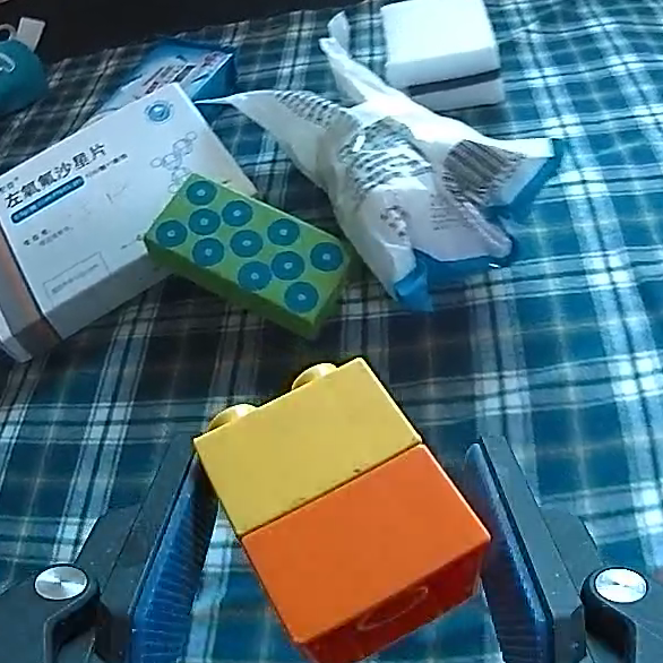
<question>Give the true size of the yellow-orange block at [332, 429] along its longest axis.</question>
<answer>3.1 cm</answer>
